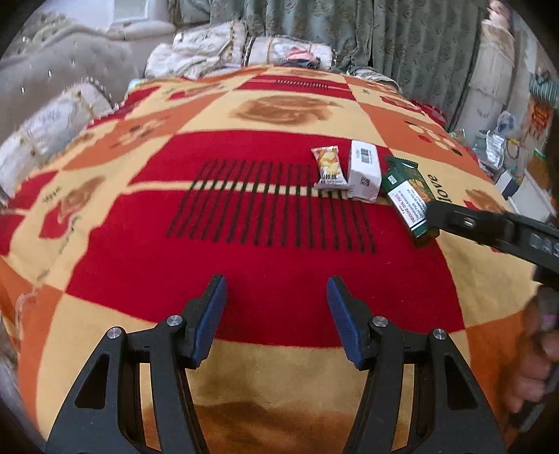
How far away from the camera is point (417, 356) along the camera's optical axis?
0.194ft

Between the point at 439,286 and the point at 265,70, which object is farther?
the point at 265,70

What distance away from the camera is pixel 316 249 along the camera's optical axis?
15.0 cm

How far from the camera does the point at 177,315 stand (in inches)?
3.03

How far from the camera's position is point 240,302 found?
0.12 metres

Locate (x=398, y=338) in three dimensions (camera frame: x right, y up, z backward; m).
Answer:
(0.045, -0.041, -0.063)

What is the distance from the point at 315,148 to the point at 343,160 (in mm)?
38

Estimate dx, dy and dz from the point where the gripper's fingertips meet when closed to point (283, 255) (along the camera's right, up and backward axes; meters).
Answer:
(0.005, 0.016, -0.014)

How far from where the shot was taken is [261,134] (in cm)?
26.7

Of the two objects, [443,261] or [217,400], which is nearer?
[217,400]

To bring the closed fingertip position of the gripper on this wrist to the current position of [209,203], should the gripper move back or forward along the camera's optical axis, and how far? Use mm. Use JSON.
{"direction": "forward", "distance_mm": 44}

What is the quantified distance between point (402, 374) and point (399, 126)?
1.483 ft

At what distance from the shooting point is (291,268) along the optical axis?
138 mm

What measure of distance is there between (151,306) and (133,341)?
0.06 meters

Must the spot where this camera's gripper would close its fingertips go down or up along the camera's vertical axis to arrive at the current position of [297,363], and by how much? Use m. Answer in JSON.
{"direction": "down", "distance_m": 0.038}

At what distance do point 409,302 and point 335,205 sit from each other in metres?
0.10

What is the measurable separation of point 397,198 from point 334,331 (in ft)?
0.42

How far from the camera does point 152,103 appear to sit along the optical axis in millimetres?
498

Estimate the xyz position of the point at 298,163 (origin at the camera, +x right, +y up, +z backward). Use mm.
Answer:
(24, 70, -222)

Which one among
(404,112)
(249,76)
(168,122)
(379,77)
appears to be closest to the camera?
(168,122)

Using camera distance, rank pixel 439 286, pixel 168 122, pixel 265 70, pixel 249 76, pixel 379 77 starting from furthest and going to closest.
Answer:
1. pixel 379 77
2. pixel 265 70
3. pixel 249 76
4. pixel 168 122
5. pixel 439 286

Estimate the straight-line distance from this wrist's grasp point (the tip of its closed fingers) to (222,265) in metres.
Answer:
0.04

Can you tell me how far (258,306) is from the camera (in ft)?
0.40

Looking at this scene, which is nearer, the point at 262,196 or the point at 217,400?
the point at 217,400

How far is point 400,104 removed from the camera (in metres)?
0.52

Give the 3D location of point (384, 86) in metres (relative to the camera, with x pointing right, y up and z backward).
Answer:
(0.508, 0.665, -0.755)

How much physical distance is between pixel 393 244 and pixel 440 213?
4.7 centimetres
